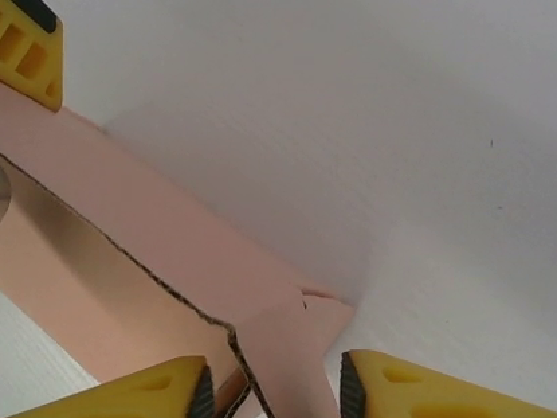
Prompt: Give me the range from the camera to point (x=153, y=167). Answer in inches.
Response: 9.7 inches

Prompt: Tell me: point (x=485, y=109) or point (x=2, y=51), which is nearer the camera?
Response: point (x=2, y=51)

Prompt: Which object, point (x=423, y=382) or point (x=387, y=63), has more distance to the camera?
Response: point (x=387, y=63)

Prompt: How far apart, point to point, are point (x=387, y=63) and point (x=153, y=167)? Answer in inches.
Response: 4.6 inches

